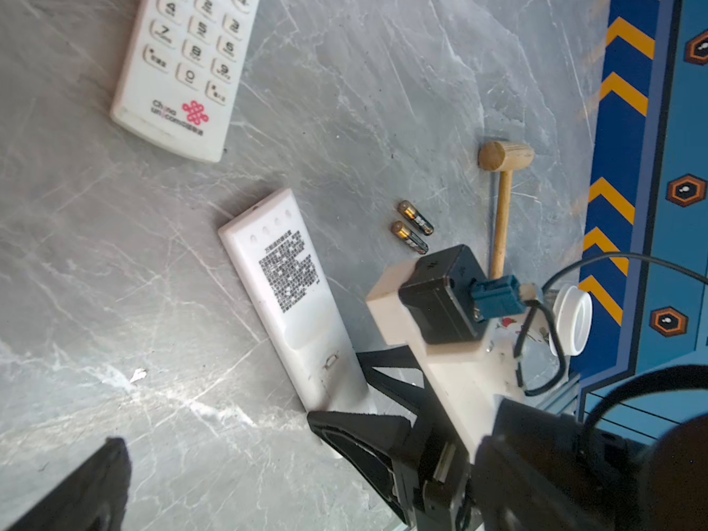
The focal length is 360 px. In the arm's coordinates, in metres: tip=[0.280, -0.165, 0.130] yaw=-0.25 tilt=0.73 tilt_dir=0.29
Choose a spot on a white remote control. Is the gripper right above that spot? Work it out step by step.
White remote control: pixel (177, 85)
Where the gripper would land: (162, 336)
Error right in the picture ~ 0.004 m
Error up in the picture ~ 0.113 m
Picture right, in the arm's axes = (cos(yaw), sin(yaw)) = (cos(-0.25), sin(-0.25)) = (0.969, -0.247)
Picture up, in the arm's axes = (-sin(yaw), cos(yaw)) = (0.247, 0.969)
Move = error right * picture right + error up * picture up = 0.004 * (0.969, -0.247) + 0.113 * (0.247, 0.969) = (0.032, 0.109) m
Target = tip + move = (0.280, -0.165) + (0.032, 0.109) = (0.312, -0.056) m
Length of the move = sqrt(0.032**2 + 0.109**2) = 0.114 m
Lined up (within 0.02 m)? 0.114 >= 0.02, so no
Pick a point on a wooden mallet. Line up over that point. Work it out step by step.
Wooden mallet: pixel (502, 156)
Where the gripper would land: (162, 336)
Error right in the picture ~ 0.314 m
Error up in the picture ~ 0.109 m
Picture right, in the arm's axes = (cos(yaw), sin(yaw)) = (cos(-0.25), sin(-0.25)) = (0.969, -0.247)
Picture up, in the arm's axes = (-sin(yaw), cos(yaw)) = (0.247, 0.969)
Move = error right * picture right + error up * picture up = 0.314 * (0.969, -0.247) + 0.109 * (0.247, 0.969) = (0.331, 0.028) m
Target = tip + move = (0.280, -0.165) + (0.331, 0.028) = (0.611, -0.137) m
Length of the move = sqrt(0.331**2 + 0.028**2) = 0.332 m
Lined up before the move (within 0.02 m)? 0.332 >= 0.02, so no
